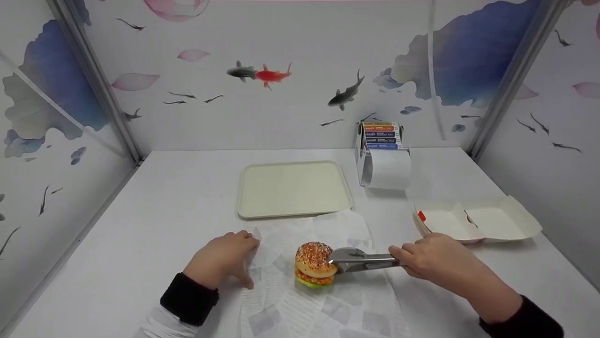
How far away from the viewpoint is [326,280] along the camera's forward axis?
1.546 feet

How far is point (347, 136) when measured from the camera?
865 millimetres

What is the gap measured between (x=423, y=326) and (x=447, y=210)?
312 millimetres

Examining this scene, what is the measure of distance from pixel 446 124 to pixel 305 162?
49.5 centimetres

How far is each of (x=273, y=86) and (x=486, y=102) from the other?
0.68 metres

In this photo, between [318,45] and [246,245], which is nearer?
[246,245]

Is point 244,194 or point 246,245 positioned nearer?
point 246,245

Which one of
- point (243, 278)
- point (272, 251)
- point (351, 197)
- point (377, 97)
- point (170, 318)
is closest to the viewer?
point (170, 318)

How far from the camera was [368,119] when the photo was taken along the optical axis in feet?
2.72

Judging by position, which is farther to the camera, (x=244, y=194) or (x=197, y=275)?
(x=244, y=194)

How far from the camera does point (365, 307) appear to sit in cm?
46.3

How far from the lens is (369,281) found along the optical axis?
0.50 metres

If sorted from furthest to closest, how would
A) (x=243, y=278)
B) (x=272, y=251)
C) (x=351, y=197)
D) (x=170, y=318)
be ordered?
(x=351, y=197) → (x=272, y=251) → (x=243, y=278) → (x=170, y=318)

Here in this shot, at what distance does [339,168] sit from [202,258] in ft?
1.64

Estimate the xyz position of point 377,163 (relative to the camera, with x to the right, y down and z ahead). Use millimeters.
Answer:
(215, -12, 658)

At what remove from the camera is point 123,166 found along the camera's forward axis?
2.844 ft

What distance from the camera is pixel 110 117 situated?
0.77 metres

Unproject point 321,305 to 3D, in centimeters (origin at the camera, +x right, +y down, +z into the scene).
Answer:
(4.9, 25.9, 47.3)

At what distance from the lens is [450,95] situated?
0.78 m

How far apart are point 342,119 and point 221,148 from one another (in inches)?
17.00

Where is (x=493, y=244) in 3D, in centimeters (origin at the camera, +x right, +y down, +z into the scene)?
(45.1, 17.2, 56.7)

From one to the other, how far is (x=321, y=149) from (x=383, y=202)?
297mm

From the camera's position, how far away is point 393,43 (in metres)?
0.69
